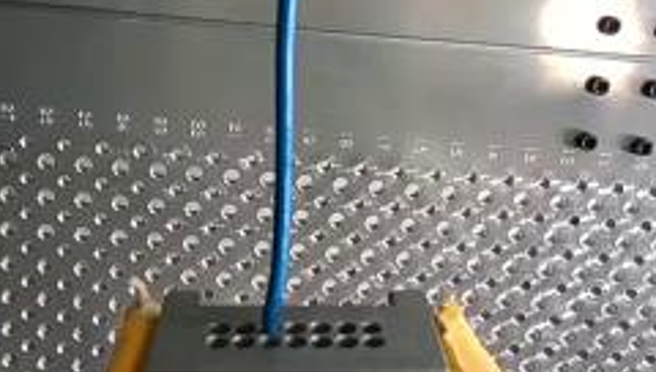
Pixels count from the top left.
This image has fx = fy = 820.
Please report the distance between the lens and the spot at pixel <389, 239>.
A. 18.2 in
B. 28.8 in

A

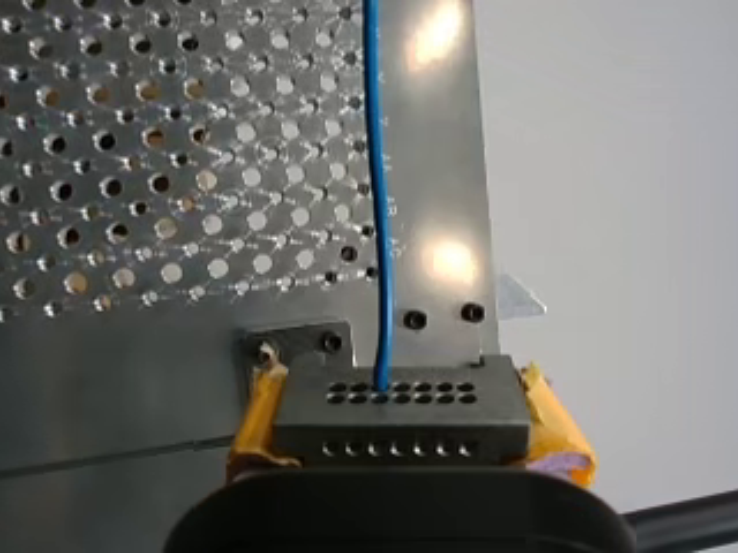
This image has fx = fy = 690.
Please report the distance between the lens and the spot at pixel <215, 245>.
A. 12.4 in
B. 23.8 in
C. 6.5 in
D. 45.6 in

A

